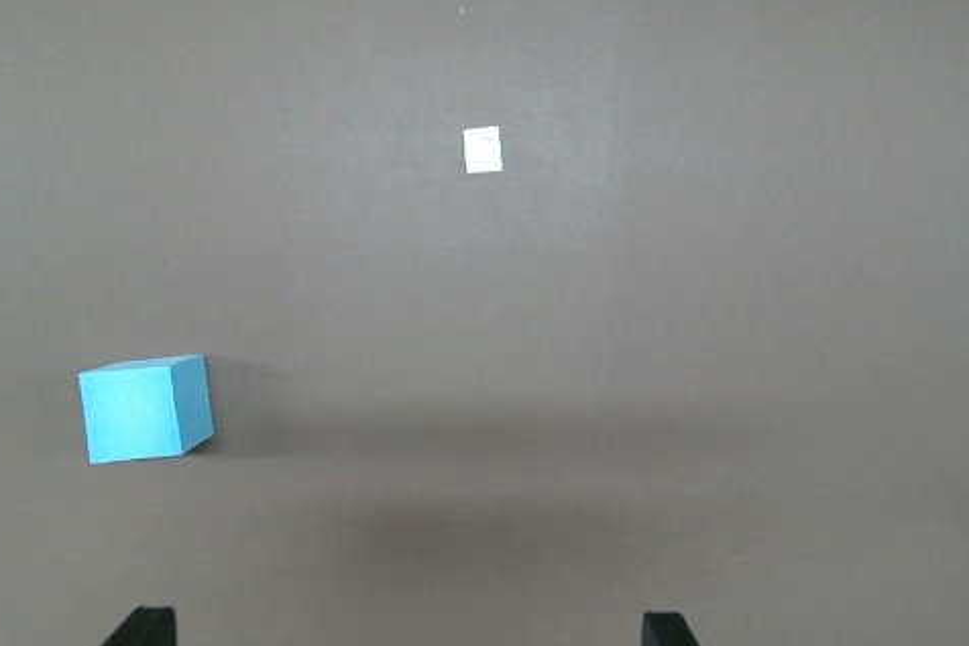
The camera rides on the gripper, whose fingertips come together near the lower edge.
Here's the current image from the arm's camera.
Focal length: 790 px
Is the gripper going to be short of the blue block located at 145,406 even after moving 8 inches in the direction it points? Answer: yep
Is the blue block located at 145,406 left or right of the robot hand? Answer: left
